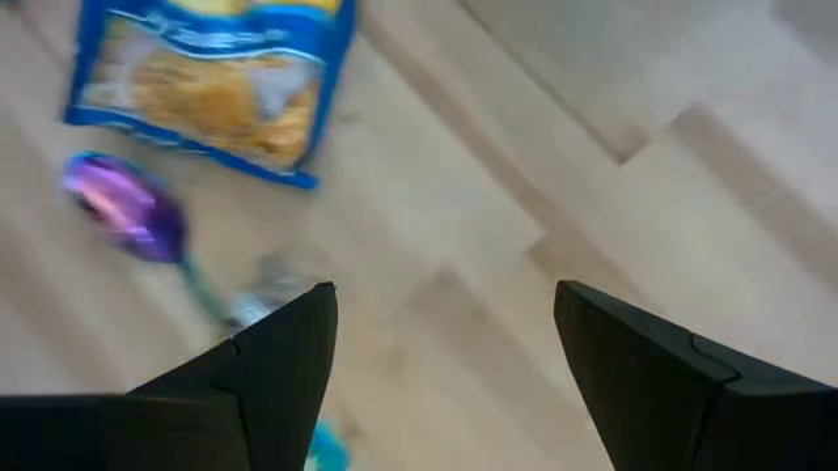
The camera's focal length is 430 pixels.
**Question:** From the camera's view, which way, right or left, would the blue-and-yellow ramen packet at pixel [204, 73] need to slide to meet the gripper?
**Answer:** right

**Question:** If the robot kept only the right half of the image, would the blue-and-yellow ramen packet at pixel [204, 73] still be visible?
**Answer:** no

